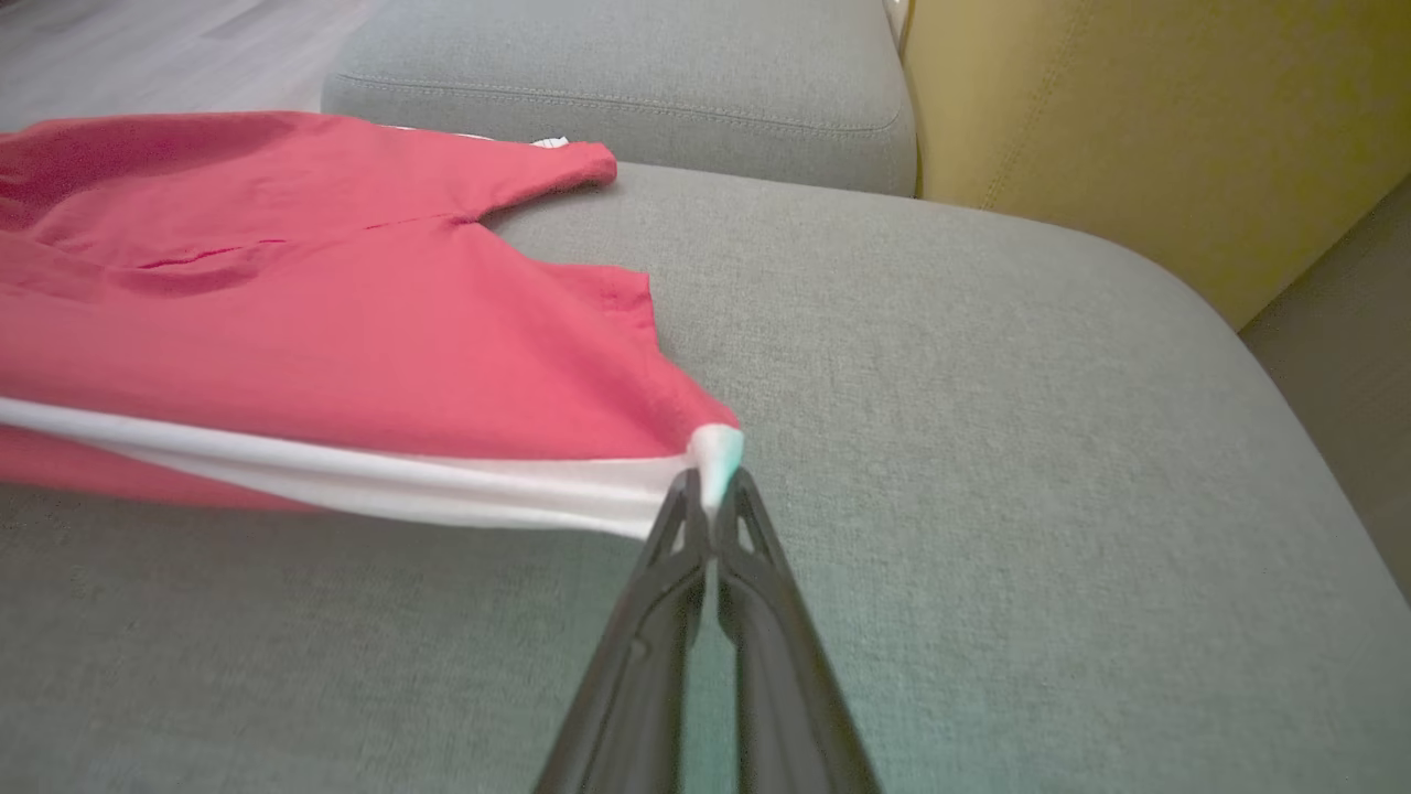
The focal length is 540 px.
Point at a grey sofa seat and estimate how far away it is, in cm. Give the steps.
Position in the image: (732, 86)
Opposite edges: (356, 33), (909, 100)
Span in pixels = sqrt((909 - 356)^2 + (100 - 33)^2) = 557 px
Actual span ≈ 50.7 cm
Depth = focal length * actual span / span in pixels = 540 * 50.7 / 557 = 49.2 cm
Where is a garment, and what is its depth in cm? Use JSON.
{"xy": [267, 293], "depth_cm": 20.7}
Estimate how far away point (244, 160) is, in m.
0.273
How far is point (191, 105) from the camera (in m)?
1.052
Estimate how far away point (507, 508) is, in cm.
13.5
